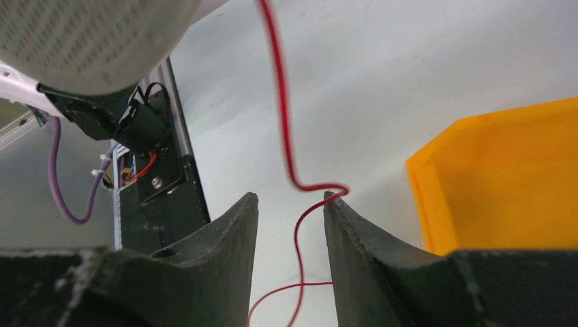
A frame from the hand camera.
(1) Depth to point x=83, y=205, please.
Solution: 17 inches, roughly.
(2) Which of these two is further from the camera: point x=309, y=72, point x=543, y=82?
Solution: I think point x=309, y=72.
(3) Measure point x=551, y=254 to point x=309, y=72, straight line.
Solution: roughly 15 inches
(4) As seen in the photo, which lies farther from the camera: point x=52, y=201 or point x=132, y=249?
Solution: Point x=52, y=201 is deeper.
(5) At what distance from the camera does point x=334, y=107 appear?
Solution: About 14 inches from the camera.
